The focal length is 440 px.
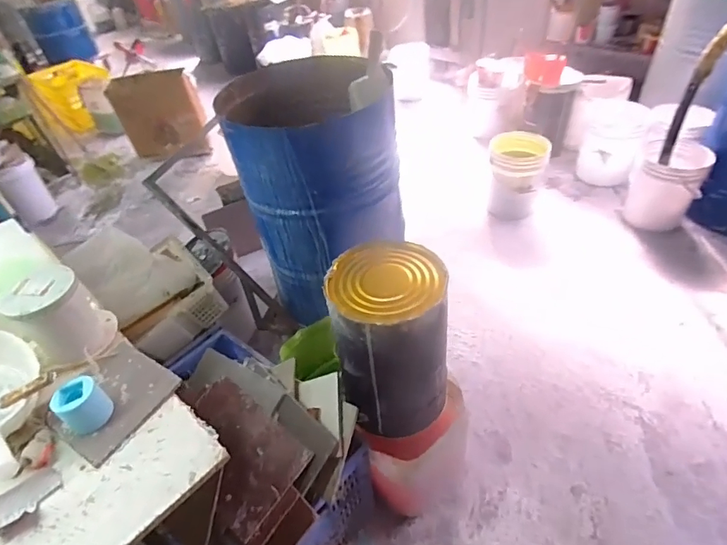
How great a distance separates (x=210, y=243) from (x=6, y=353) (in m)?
0.756

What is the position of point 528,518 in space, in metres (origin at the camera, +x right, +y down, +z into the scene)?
(0.506, 0.751, 1.353)

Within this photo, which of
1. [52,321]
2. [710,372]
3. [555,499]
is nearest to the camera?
[52,321]

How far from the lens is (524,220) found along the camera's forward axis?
246.8 centimetres

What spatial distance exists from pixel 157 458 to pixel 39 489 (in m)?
0.196

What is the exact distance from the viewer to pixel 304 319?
1749 millimetres

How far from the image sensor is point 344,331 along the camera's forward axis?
3.179 feet

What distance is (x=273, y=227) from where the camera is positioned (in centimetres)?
145.7

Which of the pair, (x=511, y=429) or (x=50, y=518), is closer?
(x=50, y=518)

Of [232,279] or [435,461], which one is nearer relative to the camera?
[435,461]

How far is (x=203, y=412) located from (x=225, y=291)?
27.94 inches

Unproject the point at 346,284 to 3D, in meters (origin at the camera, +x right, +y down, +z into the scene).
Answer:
(-0.039, 0.028, 0.996)

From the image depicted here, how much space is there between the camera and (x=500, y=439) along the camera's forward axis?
60.68 inches

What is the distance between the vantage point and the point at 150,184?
1.463 meters

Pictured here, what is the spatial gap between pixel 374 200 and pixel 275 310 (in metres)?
0.673

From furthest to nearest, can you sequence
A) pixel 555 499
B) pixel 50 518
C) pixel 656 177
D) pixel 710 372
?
pixel 656 177 > pixel 710 372 > pixel 555 499 > pixel 50 518

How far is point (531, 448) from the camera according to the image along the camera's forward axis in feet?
4.876

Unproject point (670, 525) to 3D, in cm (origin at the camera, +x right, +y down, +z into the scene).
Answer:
(90.9, 75.0, 131.1)

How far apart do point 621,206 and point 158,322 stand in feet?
7.834

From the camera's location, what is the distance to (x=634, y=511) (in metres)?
1.380

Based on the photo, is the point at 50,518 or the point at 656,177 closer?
the point at 50,518

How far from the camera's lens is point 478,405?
1.651 meters

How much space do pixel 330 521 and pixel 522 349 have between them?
1.003 metres
